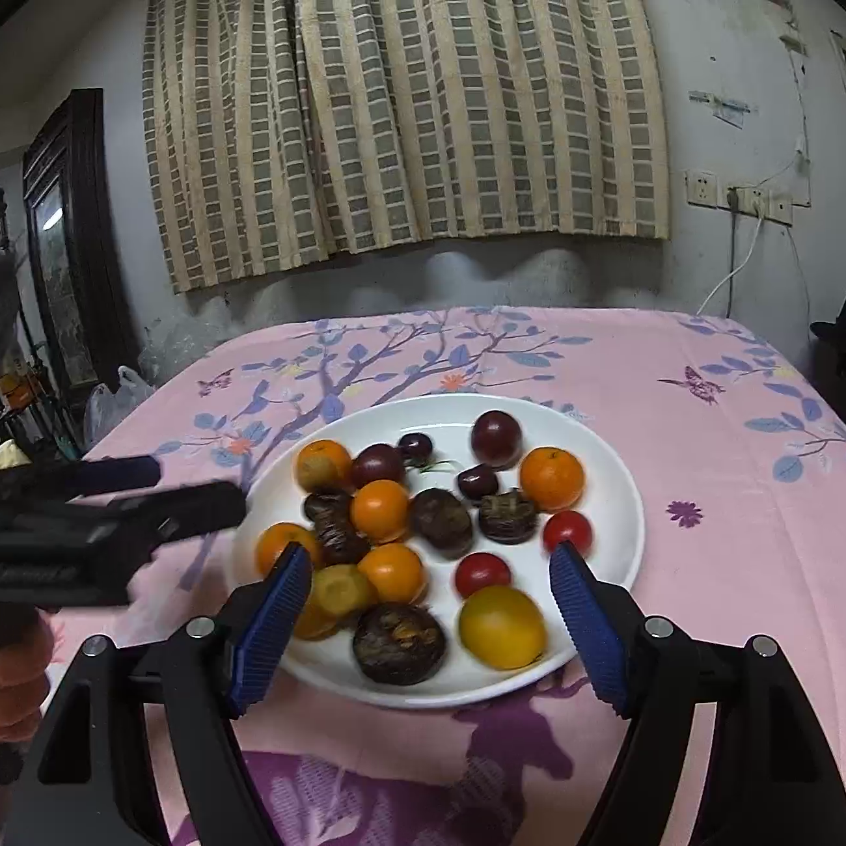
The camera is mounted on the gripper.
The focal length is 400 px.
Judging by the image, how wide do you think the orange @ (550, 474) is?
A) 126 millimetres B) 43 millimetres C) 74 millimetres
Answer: B) 43 millimetres
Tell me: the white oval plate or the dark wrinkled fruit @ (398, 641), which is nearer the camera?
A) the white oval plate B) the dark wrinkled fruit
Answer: B) the dark wrinkled fruit
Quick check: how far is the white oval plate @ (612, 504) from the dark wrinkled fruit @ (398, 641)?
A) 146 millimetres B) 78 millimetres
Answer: A) 146 millimetres
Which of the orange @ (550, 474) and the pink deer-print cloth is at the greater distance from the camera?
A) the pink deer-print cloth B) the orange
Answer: A) the pink deer-print cloth
